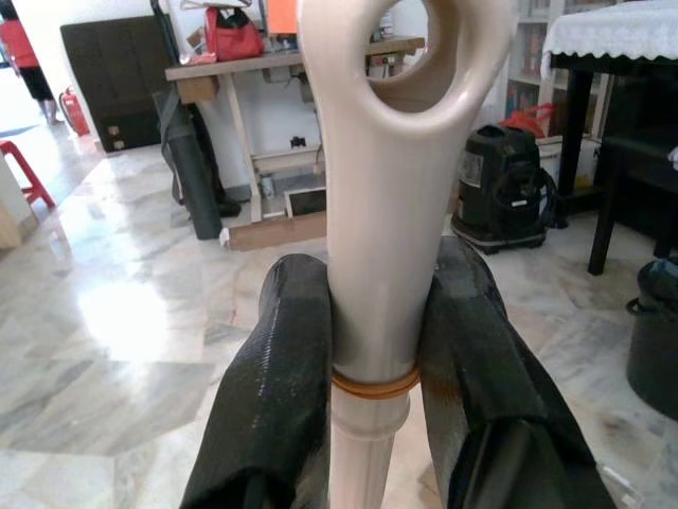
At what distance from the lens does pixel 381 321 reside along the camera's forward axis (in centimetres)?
8.1

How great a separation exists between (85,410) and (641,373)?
1.330 metres

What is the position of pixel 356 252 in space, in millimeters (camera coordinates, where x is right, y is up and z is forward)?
(2, 0, 73)

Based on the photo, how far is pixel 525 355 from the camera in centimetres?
7.0

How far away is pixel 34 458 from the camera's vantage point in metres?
1.004

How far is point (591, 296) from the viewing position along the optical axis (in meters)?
1.283

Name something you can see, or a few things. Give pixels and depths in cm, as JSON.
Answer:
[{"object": "cream broom handle", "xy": [391, 212], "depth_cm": 6.8}]

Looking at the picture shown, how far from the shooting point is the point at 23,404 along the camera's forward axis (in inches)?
45.39

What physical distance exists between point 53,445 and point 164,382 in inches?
10.74

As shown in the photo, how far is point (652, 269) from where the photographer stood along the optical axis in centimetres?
93.3

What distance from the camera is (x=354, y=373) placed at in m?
0.092

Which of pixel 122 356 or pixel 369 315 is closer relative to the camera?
pixel 369 315

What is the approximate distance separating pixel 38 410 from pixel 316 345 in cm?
138.2

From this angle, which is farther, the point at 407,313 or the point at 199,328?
the point at 199,328

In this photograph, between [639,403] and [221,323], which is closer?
[639,403]

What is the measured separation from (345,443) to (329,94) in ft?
0.295

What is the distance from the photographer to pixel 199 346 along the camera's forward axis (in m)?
1.283

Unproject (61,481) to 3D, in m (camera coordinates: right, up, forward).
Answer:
(-0.615, -0.500, 0.945)
